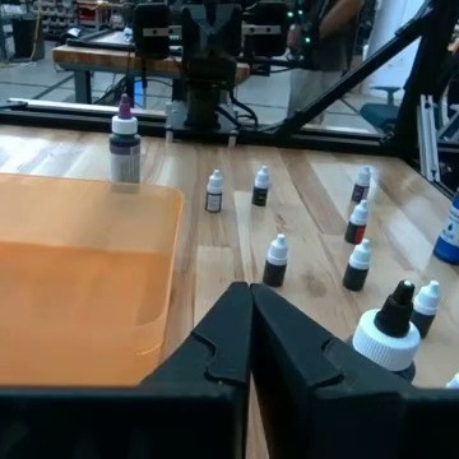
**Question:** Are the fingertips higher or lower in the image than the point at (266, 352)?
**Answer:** higher

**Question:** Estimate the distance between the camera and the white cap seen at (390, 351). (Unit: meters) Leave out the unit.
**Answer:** 0.176

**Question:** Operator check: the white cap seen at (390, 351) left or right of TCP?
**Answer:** right

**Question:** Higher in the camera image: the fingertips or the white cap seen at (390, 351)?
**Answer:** the fingertips

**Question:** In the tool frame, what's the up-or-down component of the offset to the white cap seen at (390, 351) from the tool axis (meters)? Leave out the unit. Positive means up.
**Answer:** -0.053

